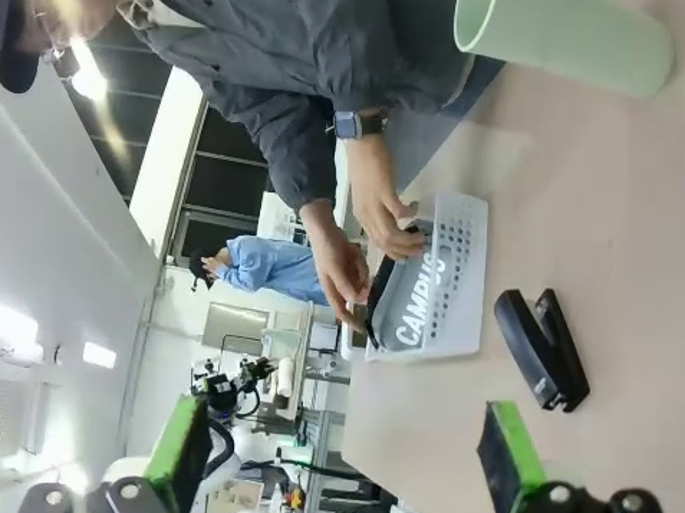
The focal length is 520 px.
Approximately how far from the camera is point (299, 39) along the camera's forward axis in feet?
2.245

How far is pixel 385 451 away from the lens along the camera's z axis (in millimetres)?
882

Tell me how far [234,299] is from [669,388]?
581.2 centimetres

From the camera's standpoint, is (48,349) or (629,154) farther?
(48,349)

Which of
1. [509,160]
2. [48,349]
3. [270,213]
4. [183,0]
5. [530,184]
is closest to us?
[530,184]

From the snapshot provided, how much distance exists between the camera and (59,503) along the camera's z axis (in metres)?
0.082

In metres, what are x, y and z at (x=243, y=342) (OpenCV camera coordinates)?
(-1.135, 0.996, 5.868)

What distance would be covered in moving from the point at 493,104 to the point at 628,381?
17.78 inches

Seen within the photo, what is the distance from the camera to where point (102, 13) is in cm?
68.3

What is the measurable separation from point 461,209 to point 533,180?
117mm

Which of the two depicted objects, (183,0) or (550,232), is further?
(183,0)

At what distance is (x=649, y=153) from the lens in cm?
34.4

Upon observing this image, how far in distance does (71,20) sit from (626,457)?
0.848 m

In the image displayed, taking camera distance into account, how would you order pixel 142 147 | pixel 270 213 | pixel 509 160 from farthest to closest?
pixel 270 213 → pixel 142 147 → pixel 509 160

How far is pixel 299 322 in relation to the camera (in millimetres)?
2528

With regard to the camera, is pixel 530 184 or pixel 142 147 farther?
pixel 142 147

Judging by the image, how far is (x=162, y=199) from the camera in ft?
16.866

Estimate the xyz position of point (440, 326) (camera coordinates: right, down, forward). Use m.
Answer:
(0.113, 0.081, 0.593)

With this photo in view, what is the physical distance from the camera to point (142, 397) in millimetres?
5341

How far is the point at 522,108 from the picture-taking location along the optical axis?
1.906 feet

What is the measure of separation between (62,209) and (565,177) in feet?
11.288

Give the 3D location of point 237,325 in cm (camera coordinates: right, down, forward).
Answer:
(-120.2, 79.6, 587.3)

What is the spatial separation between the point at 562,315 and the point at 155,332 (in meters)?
5.653
